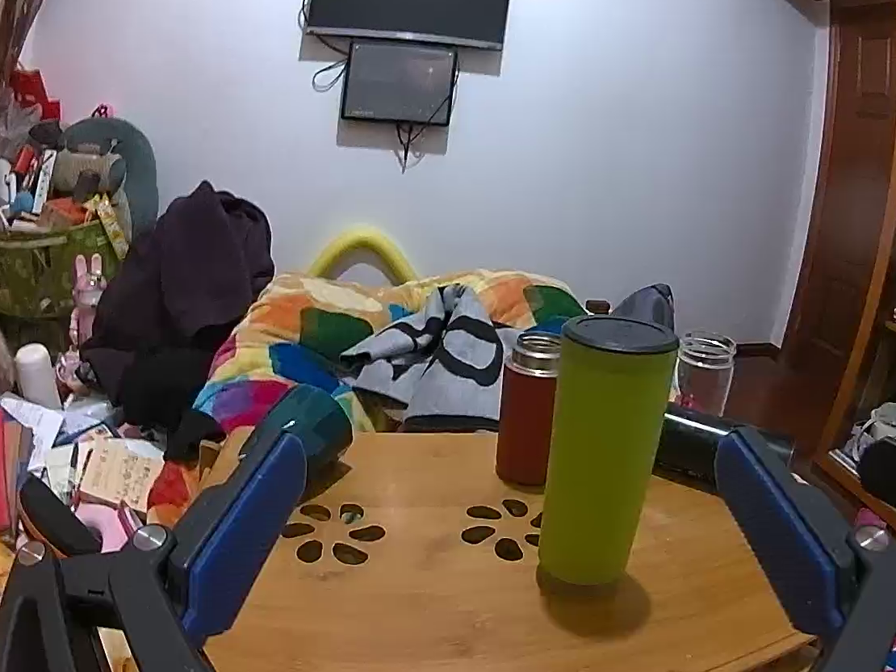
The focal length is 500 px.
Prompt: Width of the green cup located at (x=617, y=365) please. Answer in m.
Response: About 0.059 metres.

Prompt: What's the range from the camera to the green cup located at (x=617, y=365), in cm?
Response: About 24.2 centimetres.

